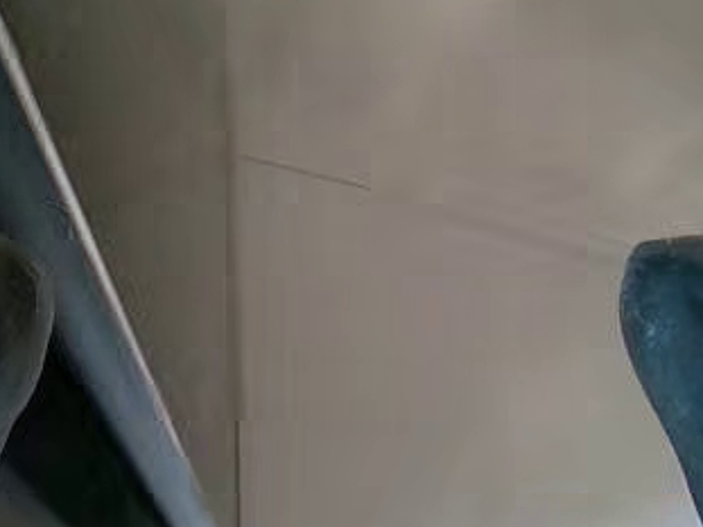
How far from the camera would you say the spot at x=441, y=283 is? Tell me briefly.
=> I'd say 82.9 centimetres.
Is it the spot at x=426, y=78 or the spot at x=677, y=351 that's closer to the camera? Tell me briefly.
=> The spot at x=677, y=351 is closer to the camera.
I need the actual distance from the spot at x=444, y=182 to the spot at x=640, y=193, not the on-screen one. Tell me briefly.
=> Just about 18.1 centimetres.
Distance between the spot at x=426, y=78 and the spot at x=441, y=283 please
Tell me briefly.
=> Approximately 23.0 centimetres.
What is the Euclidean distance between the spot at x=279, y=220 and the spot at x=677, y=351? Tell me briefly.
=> It's about 76.9 centimetres.
